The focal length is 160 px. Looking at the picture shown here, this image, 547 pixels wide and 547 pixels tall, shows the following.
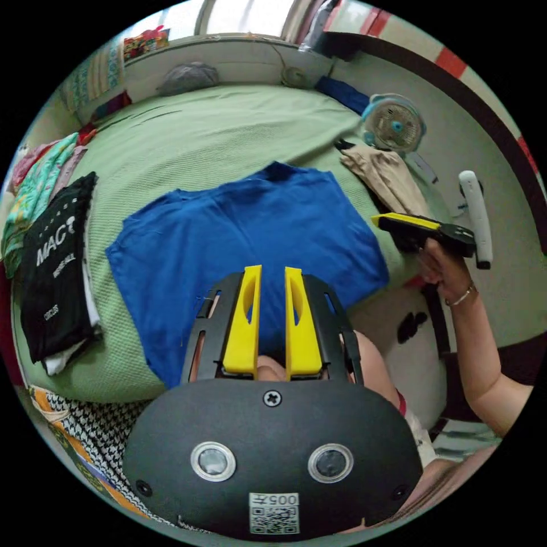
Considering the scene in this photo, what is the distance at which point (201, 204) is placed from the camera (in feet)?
0.881

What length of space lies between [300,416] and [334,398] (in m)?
0.014

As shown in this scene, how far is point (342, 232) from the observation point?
0.313m

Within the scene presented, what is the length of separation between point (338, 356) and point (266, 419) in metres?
0.043

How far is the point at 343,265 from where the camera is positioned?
0.293 meters

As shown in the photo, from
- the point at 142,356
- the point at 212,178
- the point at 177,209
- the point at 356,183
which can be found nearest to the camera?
the point at 142,356

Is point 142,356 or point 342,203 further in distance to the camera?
point 342,203

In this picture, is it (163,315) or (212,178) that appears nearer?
(163,315)

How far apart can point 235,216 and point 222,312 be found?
251 mm

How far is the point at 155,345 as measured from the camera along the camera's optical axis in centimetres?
20.7

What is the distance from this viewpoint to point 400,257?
13.78 inches

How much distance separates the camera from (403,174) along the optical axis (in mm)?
393

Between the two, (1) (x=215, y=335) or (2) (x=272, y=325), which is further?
(2) (x=272, y=325)

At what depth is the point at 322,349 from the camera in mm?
70

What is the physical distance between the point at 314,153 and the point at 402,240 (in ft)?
1.121

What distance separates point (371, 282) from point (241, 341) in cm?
32.1

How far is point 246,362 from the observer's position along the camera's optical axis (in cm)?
6.4

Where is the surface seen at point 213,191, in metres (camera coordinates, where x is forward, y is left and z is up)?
(0.280, 0.126, 0.172)

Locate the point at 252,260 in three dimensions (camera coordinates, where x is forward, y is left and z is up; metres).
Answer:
(0.272, 0.040, 0.029)

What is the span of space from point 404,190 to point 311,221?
0.347 m

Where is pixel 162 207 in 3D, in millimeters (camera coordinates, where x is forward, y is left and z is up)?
(247, 222, 136)

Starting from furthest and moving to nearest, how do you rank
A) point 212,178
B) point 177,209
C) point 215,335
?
point 212,178
point 177,209
point 215,335

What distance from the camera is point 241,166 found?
1.064ft
